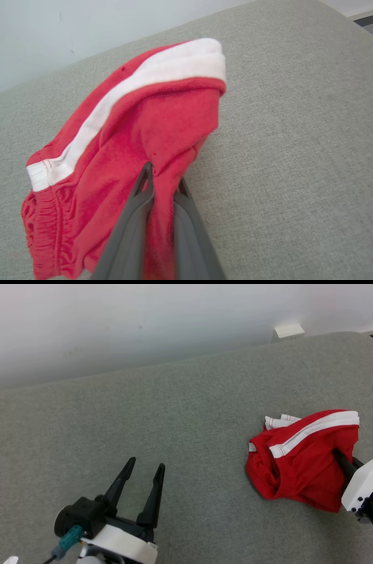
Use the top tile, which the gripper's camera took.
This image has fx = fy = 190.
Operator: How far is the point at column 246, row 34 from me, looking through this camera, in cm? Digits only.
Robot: 25
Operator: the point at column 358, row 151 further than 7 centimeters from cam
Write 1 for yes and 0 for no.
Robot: 1
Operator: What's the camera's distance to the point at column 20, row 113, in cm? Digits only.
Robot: 24
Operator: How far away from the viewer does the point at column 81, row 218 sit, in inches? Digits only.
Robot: 4
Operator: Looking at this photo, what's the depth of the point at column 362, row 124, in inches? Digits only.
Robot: 6
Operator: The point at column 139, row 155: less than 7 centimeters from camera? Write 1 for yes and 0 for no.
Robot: 0
